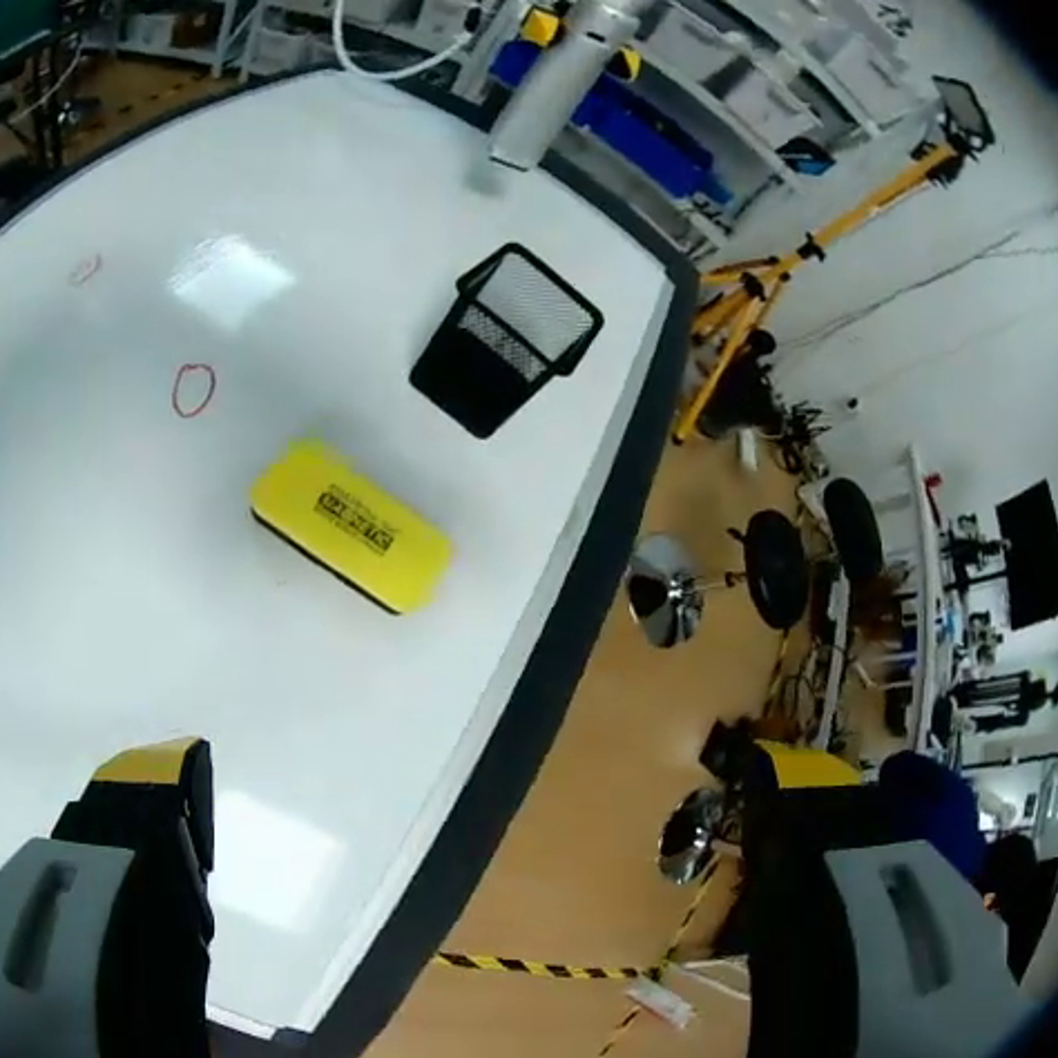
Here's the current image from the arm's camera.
How long does the yellow eraser at (324, 507) measure from end to end?
The longest measurement of the yellow eraser at (324, 507) is around 4.4 inches.
What's the depth to the yellow eraser at (324, 507)?
Relative to the camera, the yellow eraser at (324, 507) sits at a depth of 9.3 inches.
